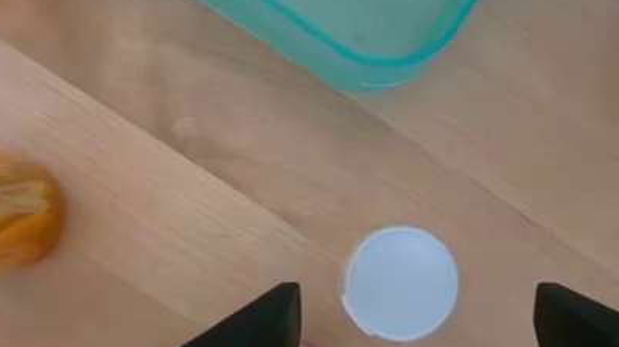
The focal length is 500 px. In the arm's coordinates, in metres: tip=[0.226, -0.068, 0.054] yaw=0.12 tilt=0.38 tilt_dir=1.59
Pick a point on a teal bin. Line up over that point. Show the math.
Teal bin: pixel (356, 3)
Spot straight below the gripper: (406, 277)
Offset right in the picture ≈ -0.017 m
Offset up in the picture ≈ 0.098 m
Picture right, in the arm's axes = (cos(yaw), sin(yaw)) = (cos(0.12), sin(0.12)) = (0.993, 0.120)
Picture up, in the arm's axes = (-sin(yaw), cos(yaw)) = (-0.120, 0.993)
Move = offset right · picture right + offset up · picture up = -0.017 · (0.993, 0.120) + 0.098 · (-0.120, 0.993) = (-0.029, 0.095) m
Goal = tip + move = (0.226, -0.068) + (-0.029, 0.095) = (0.197, 0.027) m
Distance to move = √((-0.029)² + 0.095²) = 0.099 m
Lined up before the move (within 0.02 m)? 0.099 ≥ 0.02, so no
